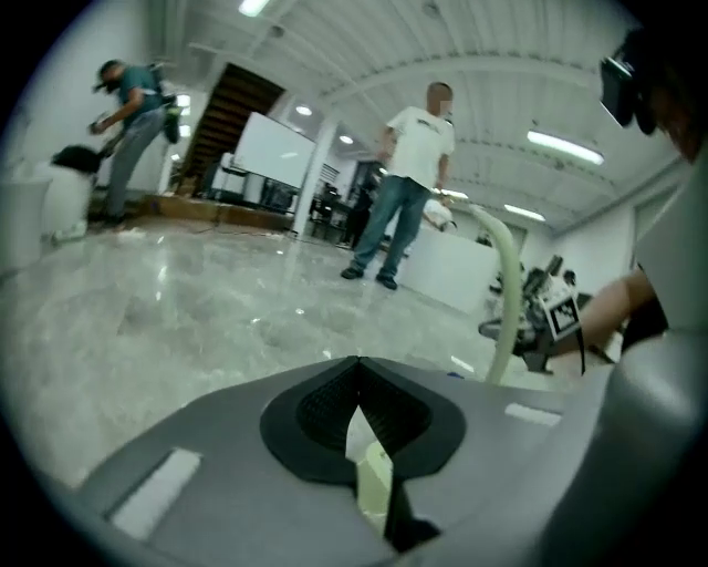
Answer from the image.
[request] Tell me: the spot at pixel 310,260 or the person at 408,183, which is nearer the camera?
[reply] the person at 408,183
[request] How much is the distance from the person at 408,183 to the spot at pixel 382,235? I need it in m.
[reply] 0.429 meters
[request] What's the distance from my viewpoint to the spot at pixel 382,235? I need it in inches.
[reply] 47.6 inches
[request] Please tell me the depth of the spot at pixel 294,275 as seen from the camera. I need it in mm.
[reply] 972 millimeters
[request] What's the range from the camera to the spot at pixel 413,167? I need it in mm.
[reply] 1010 millimeters
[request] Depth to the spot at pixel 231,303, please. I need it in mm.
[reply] 514 millimeters
